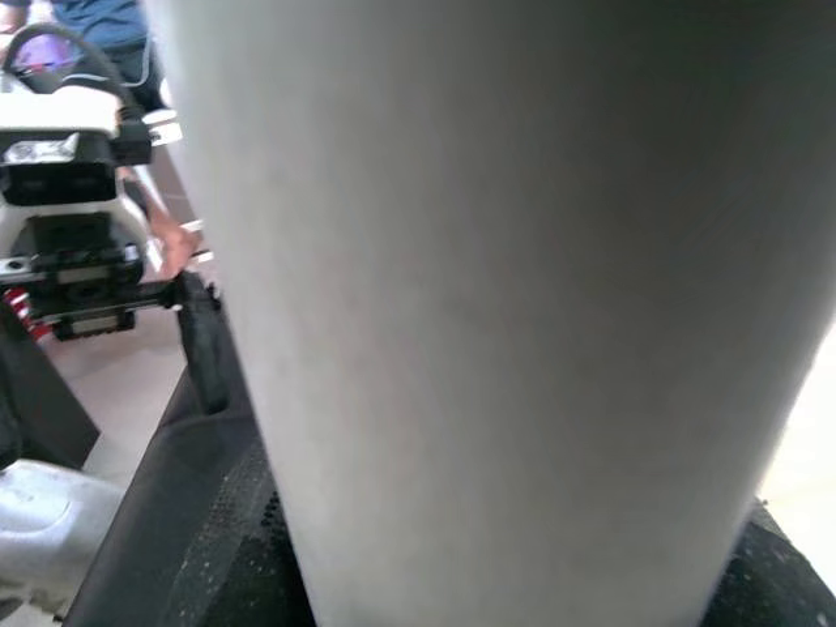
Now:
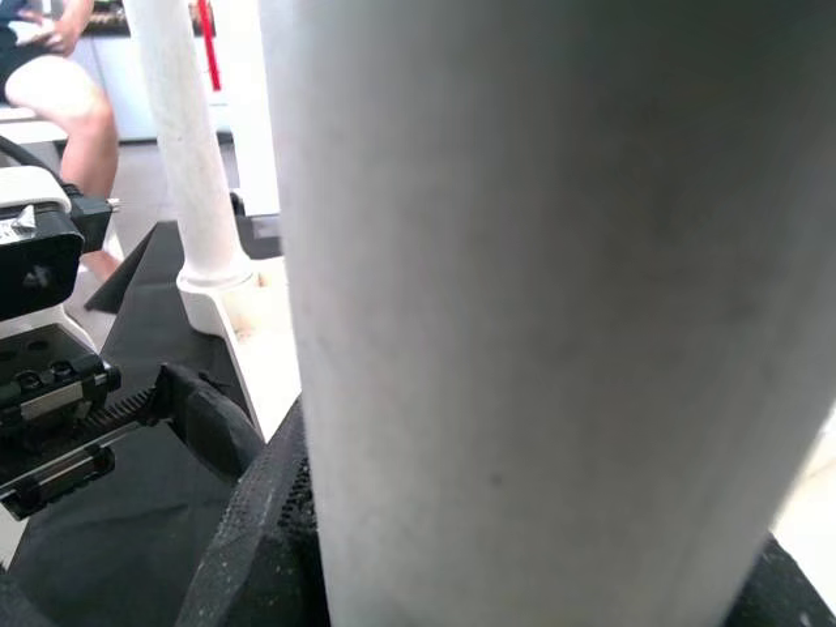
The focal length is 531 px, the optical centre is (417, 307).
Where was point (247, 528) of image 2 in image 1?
on the gripper
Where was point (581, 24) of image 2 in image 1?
out of view
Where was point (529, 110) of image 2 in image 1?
out of view
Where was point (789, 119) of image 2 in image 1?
out of view
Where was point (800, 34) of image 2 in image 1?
out of view
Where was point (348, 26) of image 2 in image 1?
out of view
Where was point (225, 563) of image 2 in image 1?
on the gripper
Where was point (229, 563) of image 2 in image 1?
on the gripper
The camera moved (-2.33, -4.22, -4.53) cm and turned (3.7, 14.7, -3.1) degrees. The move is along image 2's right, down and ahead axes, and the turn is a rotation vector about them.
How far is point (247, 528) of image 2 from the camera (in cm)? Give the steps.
In image 1: it moves with the camera, so can't triangulate
Estimated depth ≈ 6.5 cm
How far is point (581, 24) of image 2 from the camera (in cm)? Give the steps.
In image 1: out of view, so can't triangulate
Estimated depth ≈ 3.8 cm
